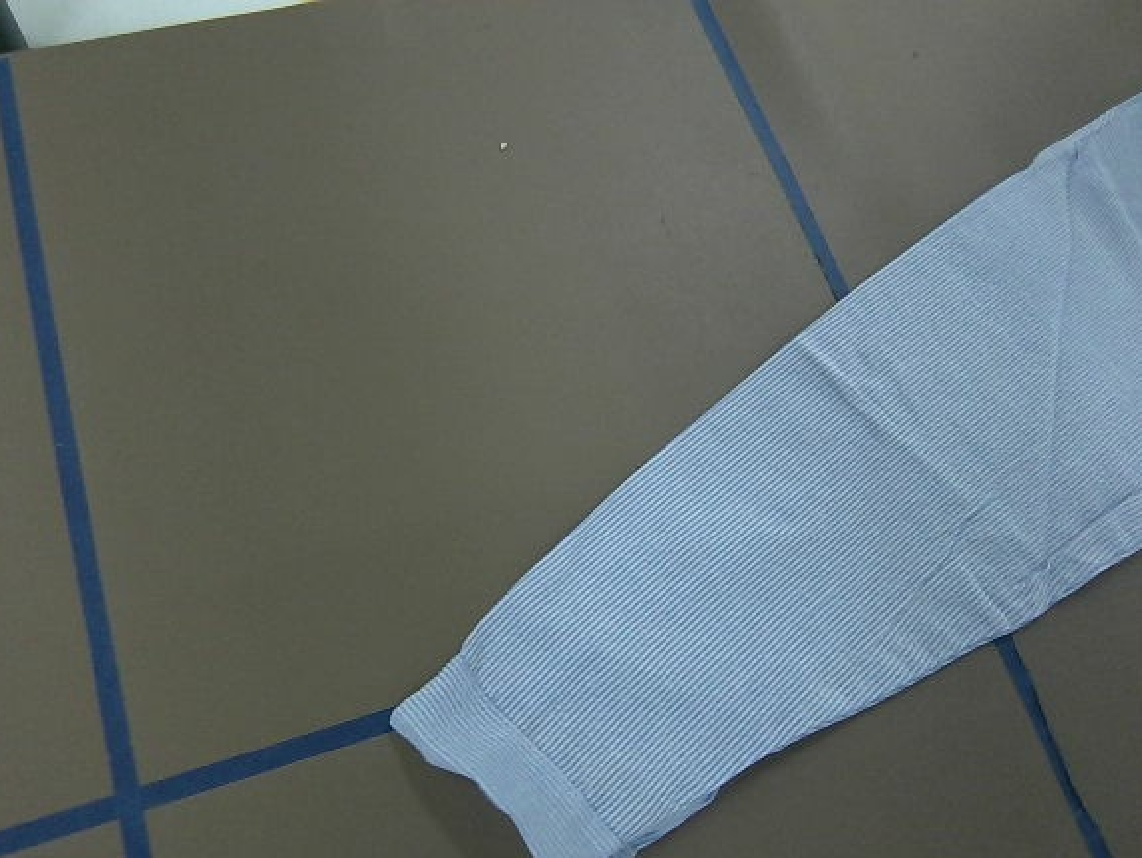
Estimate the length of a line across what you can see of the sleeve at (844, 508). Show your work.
Actual size ≈ 16.6 cm
Edges: (750, 379), (952, 657)
Apparent size = √((952 - 750)² + (657 - 379)²) = 344 px
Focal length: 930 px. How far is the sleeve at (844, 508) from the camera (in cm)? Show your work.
Distance from the camera = focal length × actual size / apparent size = 930 × 16.6 / 344 = 44.9 cm
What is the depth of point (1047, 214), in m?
0.534
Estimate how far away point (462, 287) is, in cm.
47.9
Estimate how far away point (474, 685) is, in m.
0.411
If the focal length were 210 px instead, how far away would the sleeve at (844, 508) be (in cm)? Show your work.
Distance from the camera = focal length × actual size / apparent size = 210 × 16.6 / 344 = 10.1 cm
